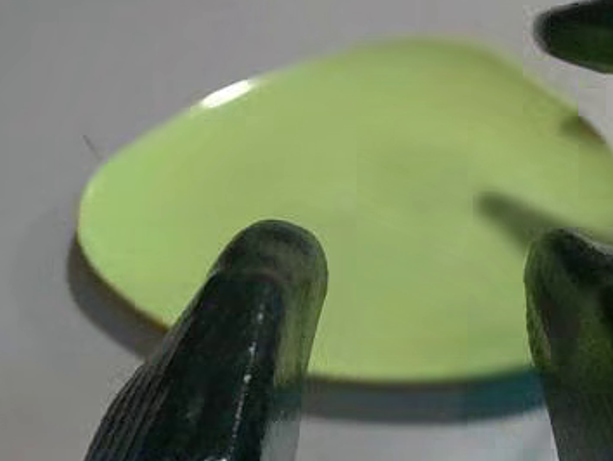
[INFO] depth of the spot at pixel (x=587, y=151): 300mm
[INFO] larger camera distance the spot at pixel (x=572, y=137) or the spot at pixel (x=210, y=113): the spot at pixel (x=210, y=113)
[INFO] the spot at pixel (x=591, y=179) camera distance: 288mm
